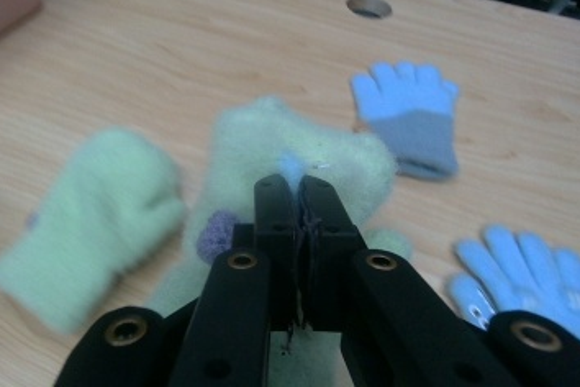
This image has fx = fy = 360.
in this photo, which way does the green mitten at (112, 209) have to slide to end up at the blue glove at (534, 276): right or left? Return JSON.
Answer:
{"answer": "right"}
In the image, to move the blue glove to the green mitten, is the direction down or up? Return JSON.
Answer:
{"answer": "up"}
